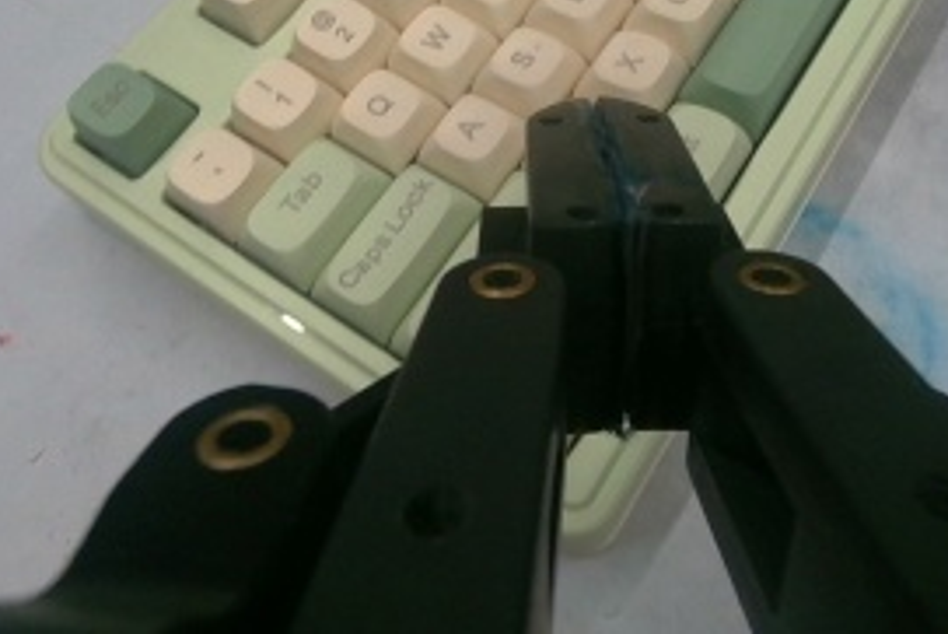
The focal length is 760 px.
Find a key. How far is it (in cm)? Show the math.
Pixel: (474, 131)
Endpoints: (453, 185), (499, 110)
Apparent size = sqrt((499 - 453)**2 + (185 - 110)**2) = 88 px
Real size ~ 1.7 cm
Distance from the camera = focal length * real size / apparent size = 760 * 1.7 / 88 = 14.7 cm
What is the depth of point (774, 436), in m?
0.064
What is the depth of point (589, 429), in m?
0.089
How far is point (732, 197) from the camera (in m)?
0.142
